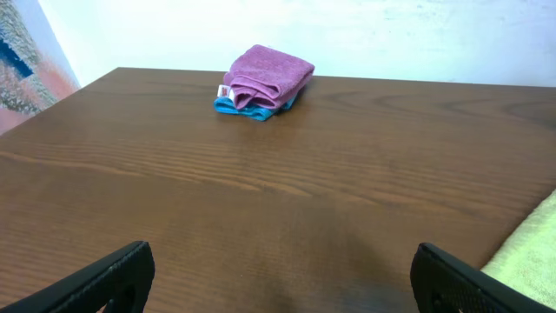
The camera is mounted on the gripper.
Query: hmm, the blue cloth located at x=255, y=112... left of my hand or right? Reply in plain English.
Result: With the gripper as reference, the blue cloth located at x=255, y=112 sits to the left.
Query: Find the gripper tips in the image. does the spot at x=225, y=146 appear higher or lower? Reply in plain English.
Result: The spot at x=225, y=146 is higher in the image.
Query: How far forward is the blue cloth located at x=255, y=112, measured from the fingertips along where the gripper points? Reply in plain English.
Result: Depth-wise, along the approach, the blue cloth located at x=255, y=112 lies in front of the fingers by 37.7 cm.
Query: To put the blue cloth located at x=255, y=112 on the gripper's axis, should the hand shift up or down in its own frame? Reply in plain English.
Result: In the gripper's frame, the vertical direction toward the blue cloth located at x=255, y=112 is down.
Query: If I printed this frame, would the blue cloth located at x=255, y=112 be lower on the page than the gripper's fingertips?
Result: No.
